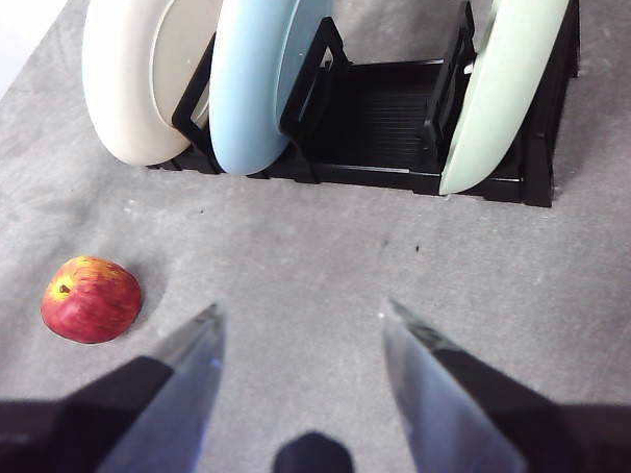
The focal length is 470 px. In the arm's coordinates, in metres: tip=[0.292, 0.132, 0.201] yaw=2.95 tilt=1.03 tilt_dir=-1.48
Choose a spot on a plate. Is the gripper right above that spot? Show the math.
Plate: at (150, 24)
Spot straight below the gripper: (434, 432)
Error right in the image ~ -0.149 m
Error up in the image ~ 0.277 m
Image right, in the arm's axes = (cos(yaw), sin(yaw)) = (cos(2.95), sin(2.95)) = (-0.982, 0.190)
Image up, in the arm's axes = (-sin(yaw), cos(yaw)) = (-0.190, -0.982)
Move = error right * image right + error up * image up = -0.149 * (-0.982, 0.190) + 0.277 * (-0.190, -0.982) = (0.094, -0.300) m
New position = tip + move = (0.292, 0.132) + (0.094, -0.300) = (0.386, -0.168) m
Distance to move = sqrt(0.094**2 + (-0.300)**2) = 0.314 m
Lined up (within 0.02 m)? 0.314 >= 0.02, so no
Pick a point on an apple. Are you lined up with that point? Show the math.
Apple: at (91, 303)
Spot straight below the gripper: (434, 432)
Error right in the image ~ -0.249 m
Error up in the image ~ 0.102 m
Image right, in the arm's axes = (cos(yaw), sin(yaw)) = (cos(2.95), sin(2.95)) = (-0.982, 0.190)
Image up, in the arm's axes = (-sin(yaw), cos(yaw)) = (-0.190, -0.982)
Move = error right * image right + error up * image up = -0.249 * (-0.982, 0.190) + 0.102 * (-0.190, -0.982) = (0.225, -0.147) m
New position = tip + move = (0.292, 0.132) + (0.225, -0.147) = (0.517, -0.015) m
Distance to move = sqrt(0.225**2 + (-0.147)**2) = 0.269 m
Lined up (within 0.02 m)? 0.269 >= 0.02, so no
